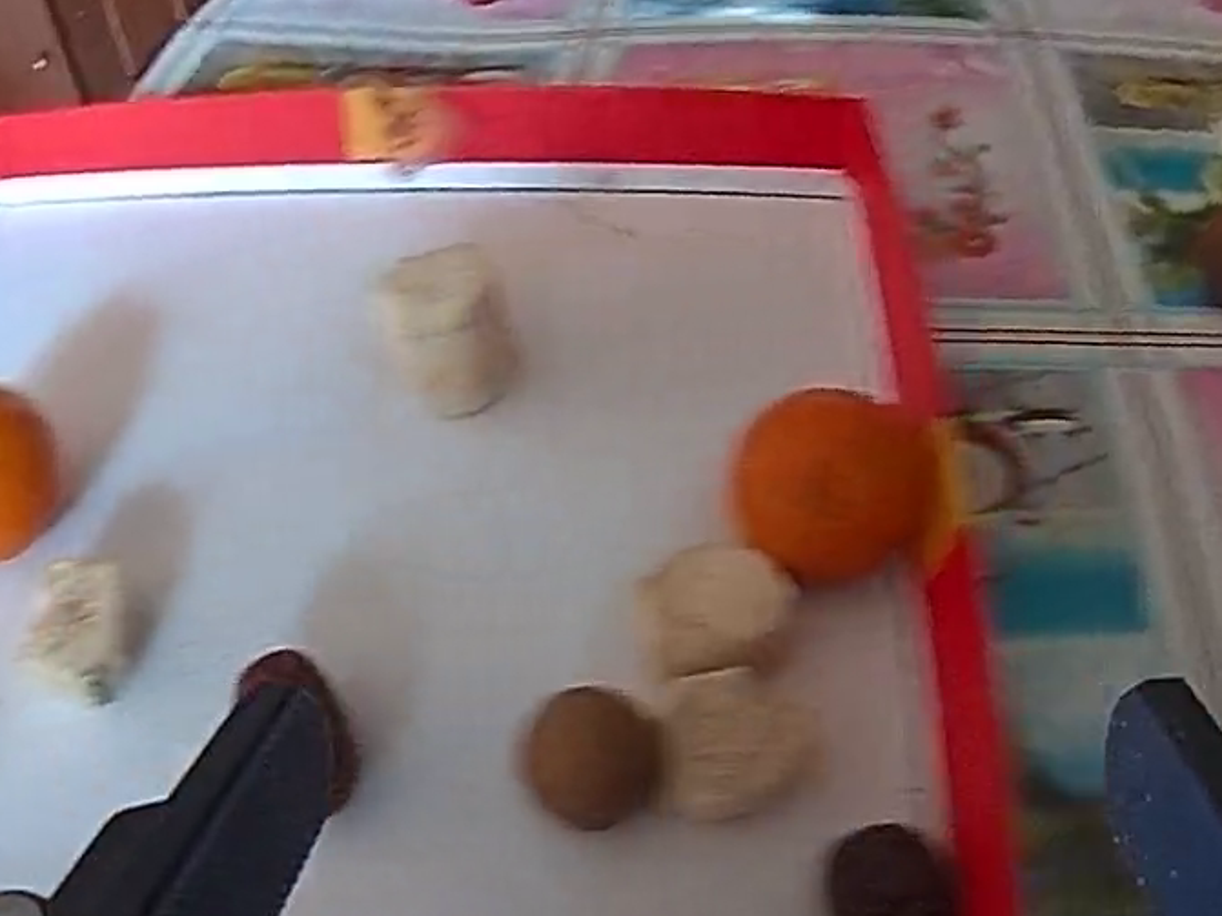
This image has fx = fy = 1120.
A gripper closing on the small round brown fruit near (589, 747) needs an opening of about 0.8 inches.
